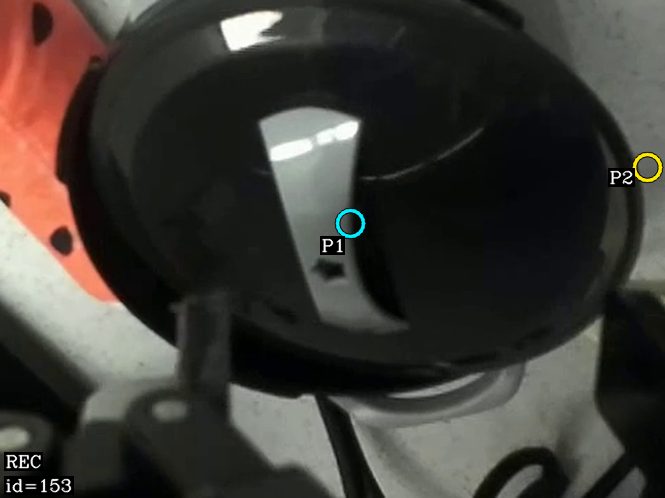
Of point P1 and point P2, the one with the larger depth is point P2.
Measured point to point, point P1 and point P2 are 135 millimetres apart.
